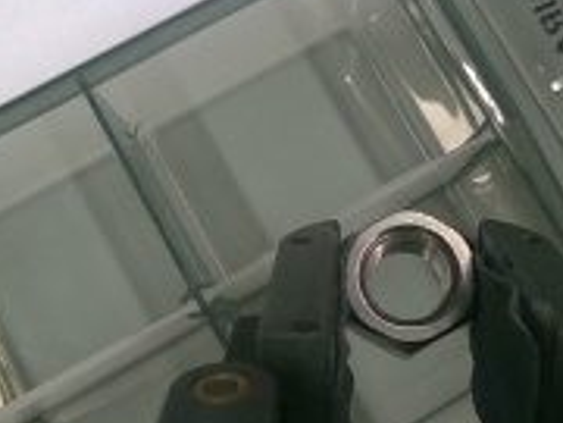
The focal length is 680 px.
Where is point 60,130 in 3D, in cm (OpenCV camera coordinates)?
(-5.3, -2.0, 17.2)

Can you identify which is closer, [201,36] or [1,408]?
[1,408]

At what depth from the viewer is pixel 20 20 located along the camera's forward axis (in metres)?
0.177

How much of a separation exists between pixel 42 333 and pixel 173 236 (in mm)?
38

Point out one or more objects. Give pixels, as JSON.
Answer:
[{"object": "nut", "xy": [401, 277]}]

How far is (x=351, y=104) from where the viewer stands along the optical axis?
169 millimetres

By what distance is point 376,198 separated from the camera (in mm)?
162

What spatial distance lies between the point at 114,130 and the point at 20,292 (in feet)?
0.145

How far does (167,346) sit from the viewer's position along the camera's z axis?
6.39 inches

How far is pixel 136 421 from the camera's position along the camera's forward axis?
161mm

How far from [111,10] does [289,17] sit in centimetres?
4.4

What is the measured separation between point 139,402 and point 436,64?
10.9 centimetres

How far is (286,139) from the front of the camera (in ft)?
0.553

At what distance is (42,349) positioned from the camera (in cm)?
16.3

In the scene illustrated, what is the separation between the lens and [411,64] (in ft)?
0.556

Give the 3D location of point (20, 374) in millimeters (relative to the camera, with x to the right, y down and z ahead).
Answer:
(-60, 38, 163)
